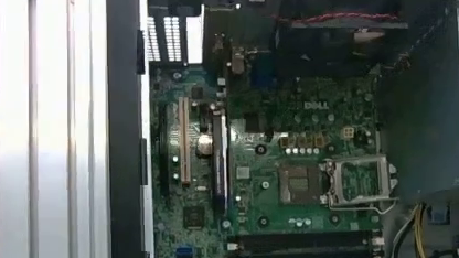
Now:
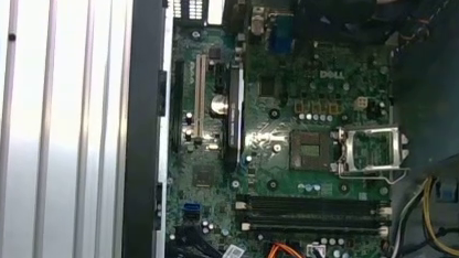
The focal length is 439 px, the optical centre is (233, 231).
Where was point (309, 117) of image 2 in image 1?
[295, 151]
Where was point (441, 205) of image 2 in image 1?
[434, 227]
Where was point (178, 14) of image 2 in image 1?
[157, 58]
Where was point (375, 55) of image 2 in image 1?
[359, 84]
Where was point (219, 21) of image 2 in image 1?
[199, 60]
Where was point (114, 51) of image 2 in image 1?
[96, 96]
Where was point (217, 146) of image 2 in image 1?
[206, 187]
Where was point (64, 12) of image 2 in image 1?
[44, 60]
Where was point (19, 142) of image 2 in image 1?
[8, 194]
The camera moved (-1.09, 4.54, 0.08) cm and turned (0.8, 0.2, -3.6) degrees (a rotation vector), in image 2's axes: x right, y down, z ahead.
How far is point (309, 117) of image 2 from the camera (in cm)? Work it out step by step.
In image 1: (295, 151)
Lens distortion: small
With the camera's turn undone = (295, 151) rotated by (-0.8, -0.2, 3.6) degrees = (298, 161)
Parallax in y = 161 - 117 = 44 px
Pixels from centre = 161 - 231 = -70 px
Depth = (focal length * move down - pixels from centre * move ahead) / parallax = (439 * 4.54 - (-70) * 0.08) / 44 = (1993.06 - (-5.6)) / 44 = 1998.66 / 44 = 45.4 cm
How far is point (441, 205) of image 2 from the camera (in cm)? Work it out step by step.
In image 1: (434, 227)
Lens distortion: small
With the camera's turn undone = (434, 227) rotated by (-0.8, -0.2, 3.6) degrees = (432, 246)
Parallax in y = 246 - 205 = 41 px
Pixels from centre = 246 - 231 = 15 px
Depth = (focal length * move down - pixels from centre * move ahead) / parallax = (439 * 4.54 - 15 * 0.08) / 41 = (1993.06 - 1.2) / 41 = 1991.86 / 41 = 48.6 cm
